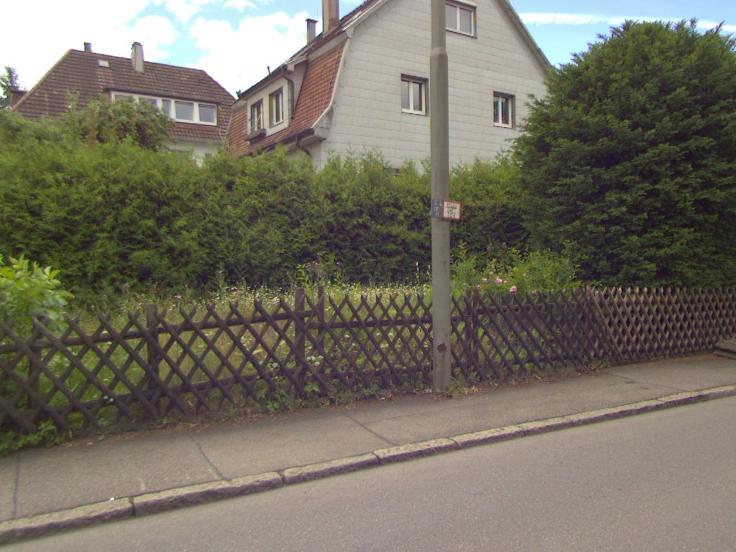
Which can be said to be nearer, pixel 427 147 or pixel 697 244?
pixel 427 147

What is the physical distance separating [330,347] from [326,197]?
16.7 ft

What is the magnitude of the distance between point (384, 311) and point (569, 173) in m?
4.87

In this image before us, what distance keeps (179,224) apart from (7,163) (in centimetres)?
260

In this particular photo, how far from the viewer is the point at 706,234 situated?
9.59m

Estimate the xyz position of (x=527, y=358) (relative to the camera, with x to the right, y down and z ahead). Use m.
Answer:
(2.10, 1.04, 7.67)

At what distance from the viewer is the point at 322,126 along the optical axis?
16792mm

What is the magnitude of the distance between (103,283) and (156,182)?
5.83 feet

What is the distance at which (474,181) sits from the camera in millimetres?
12737

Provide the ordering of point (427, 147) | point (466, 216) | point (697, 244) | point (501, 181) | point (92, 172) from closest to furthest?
point (427, 147) < point (92, 172) < point (697, 244) < point (466, 216) < point (501, 181)

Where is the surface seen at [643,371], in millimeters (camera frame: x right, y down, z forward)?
(3559, 1187, 7569)

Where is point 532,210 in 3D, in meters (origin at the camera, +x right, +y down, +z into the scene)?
(3.05, -1.17, 10.73)

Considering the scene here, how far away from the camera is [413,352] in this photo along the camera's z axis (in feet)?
22.5

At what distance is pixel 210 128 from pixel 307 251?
22.8 meters

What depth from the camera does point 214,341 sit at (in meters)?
5.82

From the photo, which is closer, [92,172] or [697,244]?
[92,172]

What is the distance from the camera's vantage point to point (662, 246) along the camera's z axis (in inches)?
343

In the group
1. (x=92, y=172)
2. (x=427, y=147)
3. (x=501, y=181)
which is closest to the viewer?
(x=427, y=147)

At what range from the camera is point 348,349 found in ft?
22.3

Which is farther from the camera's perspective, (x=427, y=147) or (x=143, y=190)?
(x=143, y=190)

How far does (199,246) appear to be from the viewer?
29.6ft

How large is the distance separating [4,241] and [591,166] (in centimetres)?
895

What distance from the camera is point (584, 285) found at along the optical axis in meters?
7.98
